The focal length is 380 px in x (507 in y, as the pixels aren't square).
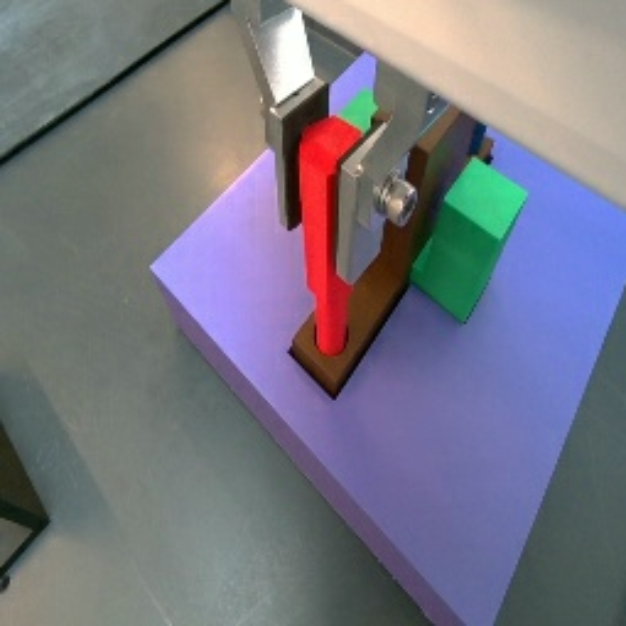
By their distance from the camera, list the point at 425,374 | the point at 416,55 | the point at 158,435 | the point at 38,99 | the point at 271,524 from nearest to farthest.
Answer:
the point at 416,55, the point at 425,374, the point at 271,524, the point at 158,435, the point at 38,99

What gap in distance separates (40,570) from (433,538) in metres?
0.222

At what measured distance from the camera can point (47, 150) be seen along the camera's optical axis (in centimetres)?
36.8

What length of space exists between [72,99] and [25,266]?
156 mm

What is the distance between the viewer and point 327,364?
0.199 meters

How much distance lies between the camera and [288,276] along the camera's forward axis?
0.236 meters

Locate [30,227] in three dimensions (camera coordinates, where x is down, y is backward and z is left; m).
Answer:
(-0.056, -0.328, 0.247)

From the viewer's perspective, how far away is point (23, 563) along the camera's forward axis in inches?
8.72

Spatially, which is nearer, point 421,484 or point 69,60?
point 421,484

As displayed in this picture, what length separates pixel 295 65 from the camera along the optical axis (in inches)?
4.92

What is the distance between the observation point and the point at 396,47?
0.246 ft

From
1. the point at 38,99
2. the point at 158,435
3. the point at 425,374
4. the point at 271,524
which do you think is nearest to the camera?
the point at 425,374

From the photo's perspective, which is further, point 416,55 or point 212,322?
point 212,322

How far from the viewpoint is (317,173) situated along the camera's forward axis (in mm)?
125

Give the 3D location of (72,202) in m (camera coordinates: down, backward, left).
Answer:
(-0.075, -0.339, 0.217)

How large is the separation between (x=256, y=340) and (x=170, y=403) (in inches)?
3.37

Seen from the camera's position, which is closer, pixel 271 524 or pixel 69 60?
pixel 271 524

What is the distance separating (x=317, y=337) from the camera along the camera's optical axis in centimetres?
19.6

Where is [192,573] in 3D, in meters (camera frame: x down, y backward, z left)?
(0.113, -0.219, 0.069)

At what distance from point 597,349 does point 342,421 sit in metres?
0.145

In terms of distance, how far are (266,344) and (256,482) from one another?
0.070m

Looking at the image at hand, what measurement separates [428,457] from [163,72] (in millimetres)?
404

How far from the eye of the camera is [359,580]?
21.6 cm
